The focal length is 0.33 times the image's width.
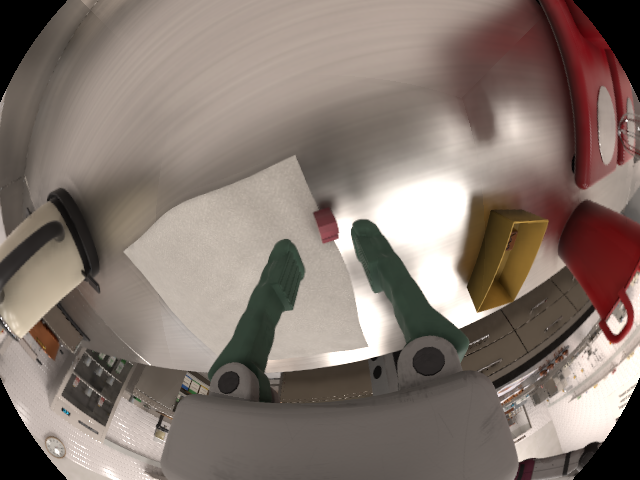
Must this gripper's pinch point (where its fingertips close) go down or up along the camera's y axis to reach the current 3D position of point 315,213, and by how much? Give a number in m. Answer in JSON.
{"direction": "up", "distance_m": 0.028}

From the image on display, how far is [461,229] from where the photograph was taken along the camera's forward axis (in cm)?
17.6

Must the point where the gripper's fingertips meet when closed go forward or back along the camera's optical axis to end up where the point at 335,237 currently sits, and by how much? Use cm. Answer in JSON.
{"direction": "forward", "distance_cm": 3.1}

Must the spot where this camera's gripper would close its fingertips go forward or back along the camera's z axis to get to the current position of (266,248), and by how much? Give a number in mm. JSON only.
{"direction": "forward", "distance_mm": 52}

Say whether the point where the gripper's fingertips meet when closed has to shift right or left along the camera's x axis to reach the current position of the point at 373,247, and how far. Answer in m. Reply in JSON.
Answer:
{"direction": "right", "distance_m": 0.023}

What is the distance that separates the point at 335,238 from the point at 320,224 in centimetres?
2.3

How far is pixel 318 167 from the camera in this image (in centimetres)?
15.4

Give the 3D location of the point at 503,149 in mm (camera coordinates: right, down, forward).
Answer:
(175, -87, 133)

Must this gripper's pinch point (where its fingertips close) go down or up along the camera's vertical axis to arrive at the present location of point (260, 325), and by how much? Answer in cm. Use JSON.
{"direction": "down", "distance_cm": 3.1}

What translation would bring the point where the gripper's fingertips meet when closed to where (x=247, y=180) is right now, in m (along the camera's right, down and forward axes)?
(-0.063, -0.054, 0.021)

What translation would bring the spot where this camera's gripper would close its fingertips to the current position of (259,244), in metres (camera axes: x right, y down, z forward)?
(-0.060, -0.002, 0.051)

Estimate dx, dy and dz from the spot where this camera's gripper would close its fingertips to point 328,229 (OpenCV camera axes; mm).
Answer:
(2, -14, 15)

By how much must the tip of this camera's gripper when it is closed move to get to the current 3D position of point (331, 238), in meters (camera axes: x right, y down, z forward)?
(0.005, -0.008, 0.031)

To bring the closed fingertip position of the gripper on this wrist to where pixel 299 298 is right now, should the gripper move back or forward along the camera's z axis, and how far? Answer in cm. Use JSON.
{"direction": "forward", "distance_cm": 8.4}

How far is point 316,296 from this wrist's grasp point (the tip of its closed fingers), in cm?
9.9

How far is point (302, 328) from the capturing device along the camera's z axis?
0.811ft

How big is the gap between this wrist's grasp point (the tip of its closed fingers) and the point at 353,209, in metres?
0.052

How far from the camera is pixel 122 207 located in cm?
16.7

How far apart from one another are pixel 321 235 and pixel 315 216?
0.019 m

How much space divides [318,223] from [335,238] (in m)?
0.023
